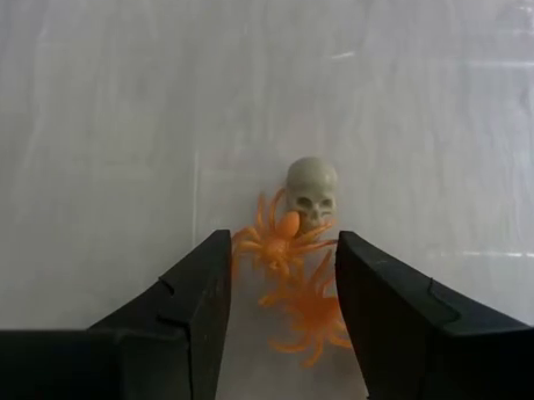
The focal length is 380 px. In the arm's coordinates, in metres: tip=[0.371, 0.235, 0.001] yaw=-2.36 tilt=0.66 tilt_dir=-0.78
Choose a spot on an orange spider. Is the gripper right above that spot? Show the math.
Orange spider: at (279, 240)
Spot straight below the gripper: (290, 255)
Error right in the image ~ -0.003 m
Error up in the image ~ 0.004 m
Image right, in the arm's axes = (cos(yaw), sin(yaw)) = (cos(-2.36), sin(-2.36)) = (-0.710, -0.704)
Image up, in the arm's axes = (-sin(yaw), cos(yaw)) = (0.704, -0.710)
Move = error right * image right + error up * image up = -0.003 * (-0.710, -0.704) + 0.004 * (0.704, -0.710) = (0.005, -0.001) m
New position = tip + move = (0.371, 0.235) + (0.005, -0.001) = (0.376, 0.234) m
Length of the move = sqrt(0.005**2 + (-0.001)**2) = 0.005 m
Lined up (within 0.02 m)? 0.005 < 0.02, so yes
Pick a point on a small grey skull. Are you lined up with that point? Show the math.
Small grey skull: at (311, 189)
Spot straight below the gripper: (290, 255)
Error right in the image ~ 0.007 m
Error up in the image ~ 0.020 m
Image right, in the arm's axes = (cos(yaw), sin(yaw)) = (cos(-2.36), sin(-2.36)) = (-0.710, -0.704)
Image up, in the arm's axes = (-sin(yaw), cos(yaw)) = (0.704, -0.710)
Move = error right * image right + error up * image up = 0.007 * (-0.710, -0.704) + 0.020 * (0.704, -0.710) = (0.009, -0.019) m
New position = tip + move = (0.371, 0.235) + (0.009, -0.019) = (0.380, 0.216) m
Length of the move = sqrt(0.009**2 + (-0.019)**2) = 0.021 m
Lined up (within 0.02 m)? 0.021 >= 0.02, so no
